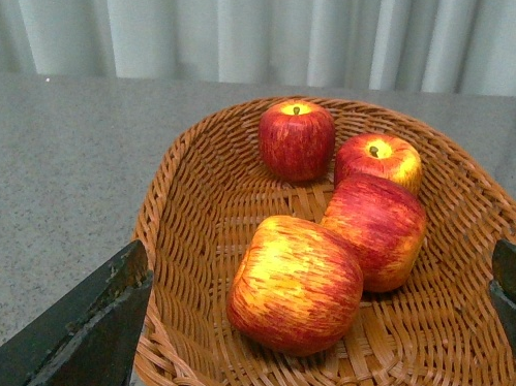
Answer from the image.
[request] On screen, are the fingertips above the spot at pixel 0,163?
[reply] no
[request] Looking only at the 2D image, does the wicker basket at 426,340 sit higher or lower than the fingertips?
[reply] lower
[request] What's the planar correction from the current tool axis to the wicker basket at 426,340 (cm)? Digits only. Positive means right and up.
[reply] (+7.9, -14.1)
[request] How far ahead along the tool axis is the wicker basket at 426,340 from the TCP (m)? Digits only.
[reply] 0.077
